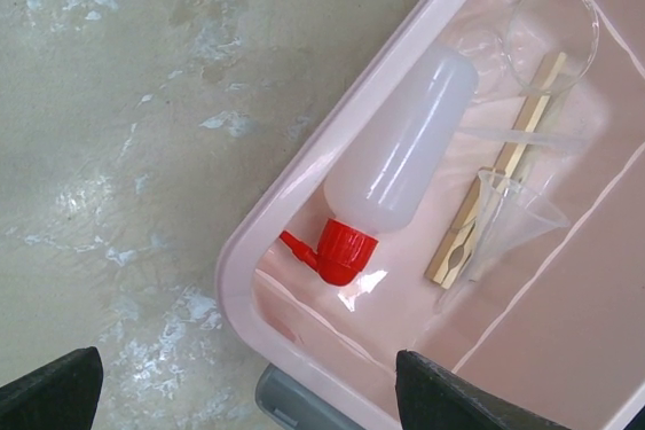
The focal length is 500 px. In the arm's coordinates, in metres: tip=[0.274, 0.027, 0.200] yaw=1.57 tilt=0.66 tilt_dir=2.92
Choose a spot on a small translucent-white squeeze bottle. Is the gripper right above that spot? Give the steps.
Small translucent-white squeeze bottle: pixel (377, 180)
Where the gripper would land: (232, 317)
Offset right in the image ≈ 0.094 m
Offset up in the image ≈ 0.052 m
Image right, in the arm's axes = (cos(yaw), sin(yaw)) = (cos(1.57), sin(1.57)) = (0.001, 1.000)
Image up, in the arm's axes = (-sin(yaw), cos(yaw)) = (-1.000, 0.001)
Move = offset right × image right + offset up × image up = 0.094 × (0.001, 1.000) + 0.052 × (-1.000, 0.001) = (-0.052, 0.094) m
Goal = tip + move = (0.274, 0.027) + (-0.052, 0.094) = (0.222, 0.121) m
Length of the move = √((-0.052)² + 0.094²) = 0.107 m
Lined up (within 0.02 m)? 0.107 ≥ 0.02, so no
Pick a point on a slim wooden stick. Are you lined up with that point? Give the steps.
Slim wooden stick: pixel (458, 243)
Where the gripper would land: (232, 317)
Offset right in the image ≈ 0.178 m
Offset up in the image ≈ 0.008 m
Image right, in the arm's axes = (cos(yaw), sin(yaw)) = (cos(1.57), sin(1.57)) = (0.001, 1.000)
Image up, in the arm's axes = (-sin(yaw), cos(yaw)) = (-1.000, 0.001)
Move = offset right × image right + offset up × image up = 0.178 × (0.001, 1.000) + 0.008 × (-1.000, 0.001) = (-0.008, 0.178) m
Goal = tip + move = (0.274, 0.027) + (-0.008, 0.178) = (0.266, 0.205) m
Length of the move = √((-0.008)² + 0.178²) = 0.178 m
Lined up (within 0.02 m)? 0.178 ≥ 0.02, so no
